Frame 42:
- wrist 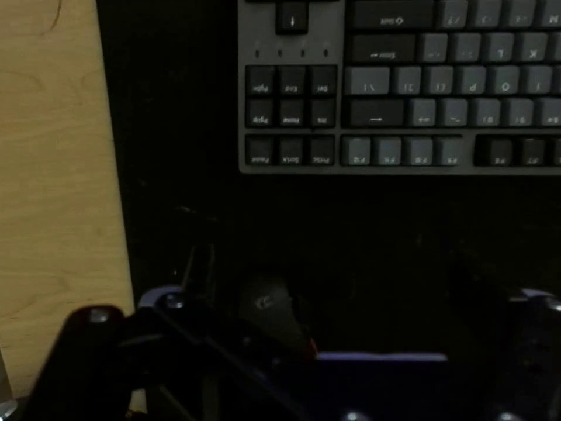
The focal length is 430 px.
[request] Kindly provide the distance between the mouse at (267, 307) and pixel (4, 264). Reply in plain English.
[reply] Close to 0.214 m.
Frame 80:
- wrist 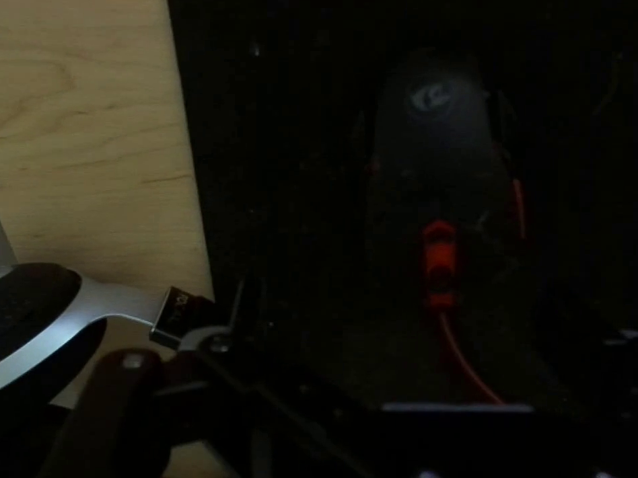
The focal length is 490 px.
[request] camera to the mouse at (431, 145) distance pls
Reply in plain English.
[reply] The camera is 0.173 m from the mouse at (431, 145).
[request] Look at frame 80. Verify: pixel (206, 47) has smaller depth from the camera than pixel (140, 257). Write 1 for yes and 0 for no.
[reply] 1
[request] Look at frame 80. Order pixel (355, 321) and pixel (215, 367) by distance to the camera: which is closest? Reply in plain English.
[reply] Pixel (215, 367), by the look of it.
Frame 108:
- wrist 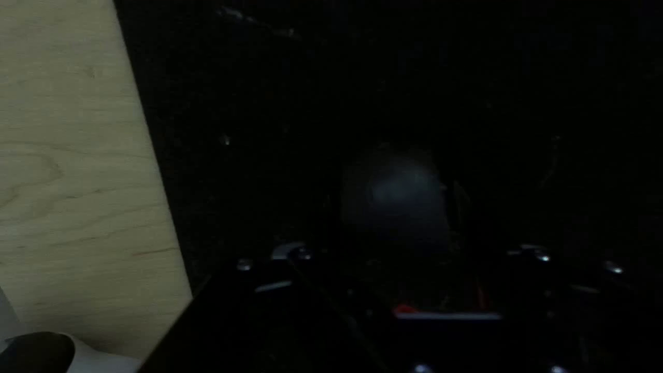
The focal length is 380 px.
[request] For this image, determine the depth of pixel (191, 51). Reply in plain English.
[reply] The depth is 0.153 m.
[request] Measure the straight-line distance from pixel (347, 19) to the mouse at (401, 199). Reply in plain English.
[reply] Close to 0.070 m.
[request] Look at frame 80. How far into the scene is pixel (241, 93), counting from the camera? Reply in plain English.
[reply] Looks like 0.212 m.
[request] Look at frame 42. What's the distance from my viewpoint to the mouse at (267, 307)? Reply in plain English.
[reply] It's about 0.300 m away.
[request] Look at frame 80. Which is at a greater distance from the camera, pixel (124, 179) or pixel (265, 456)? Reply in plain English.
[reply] Probably pixel (124, 179).
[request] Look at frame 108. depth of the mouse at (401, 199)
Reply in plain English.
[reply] Its depth is about 0.139 m.
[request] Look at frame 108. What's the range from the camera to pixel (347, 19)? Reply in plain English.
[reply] Depth: 0.141 m.
